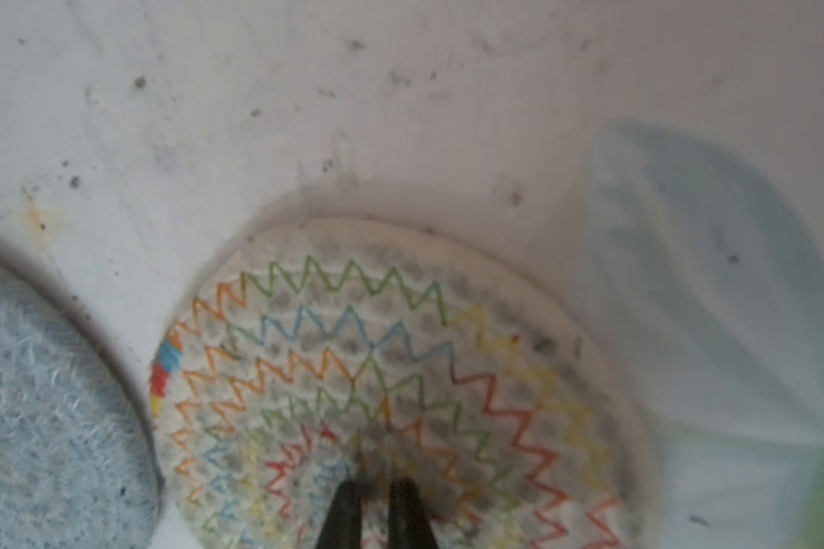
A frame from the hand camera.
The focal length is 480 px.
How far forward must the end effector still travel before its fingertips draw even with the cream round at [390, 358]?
About 0.2 in
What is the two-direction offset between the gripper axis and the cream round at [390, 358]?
Right 0.2 in, then up 1.2 in
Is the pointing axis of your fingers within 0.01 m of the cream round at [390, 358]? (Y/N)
N
